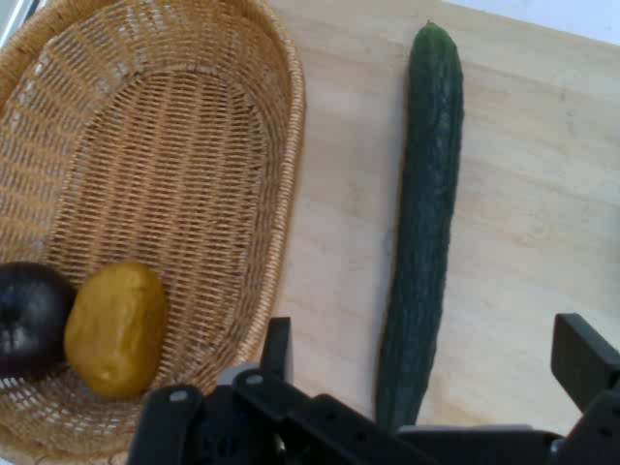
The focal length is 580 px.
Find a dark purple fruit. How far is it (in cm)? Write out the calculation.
Pixel: (29, 318)
Edges: (37, 263), (37, 377)
Span in pixels = 377 - 263 = 114 px
Actual span ~ 7.9 cm
Depth = focal length * actual span / span in pixels = 580 * 7.9 / 114 = 40.2 cm
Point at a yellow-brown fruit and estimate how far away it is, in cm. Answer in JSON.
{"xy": [117, 330], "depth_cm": 38.6}
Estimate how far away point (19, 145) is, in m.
0.479
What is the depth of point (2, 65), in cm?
45.4
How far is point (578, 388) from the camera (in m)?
0.151
